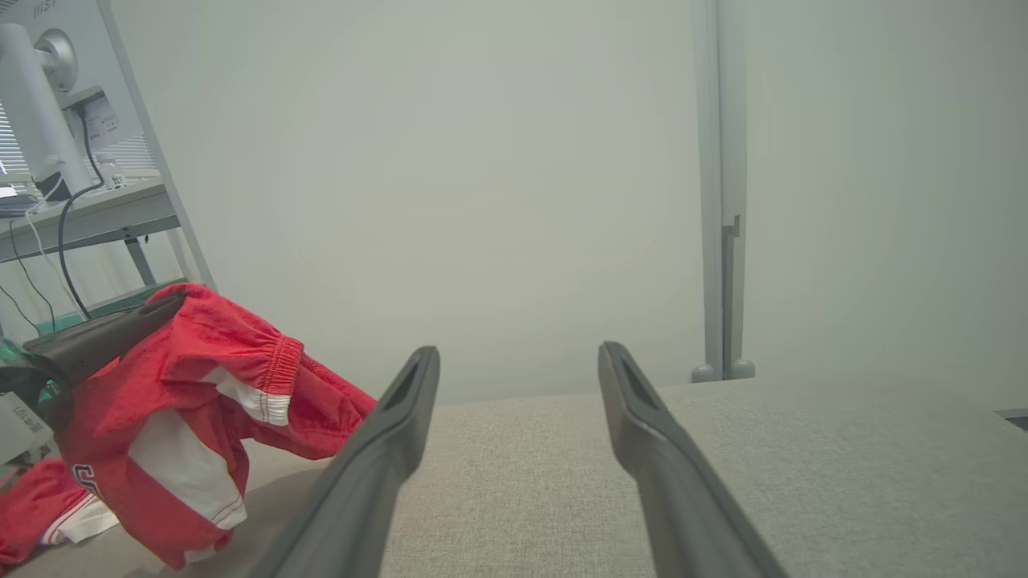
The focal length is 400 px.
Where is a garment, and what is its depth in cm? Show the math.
Pixel: (200, 385)
Edge pixels: (121, 523), (279, 333)
Apparent span = √((279 − 121)² + (523 − 333)²) = 247 px
Real span ≈ 14.8 cm
Distance = focal length × real span / apparent span = 400 × 14.8 / 247 = 24.0 cm
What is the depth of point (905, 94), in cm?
53.5
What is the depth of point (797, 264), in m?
0.640
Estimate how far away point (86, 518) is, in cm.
35.2
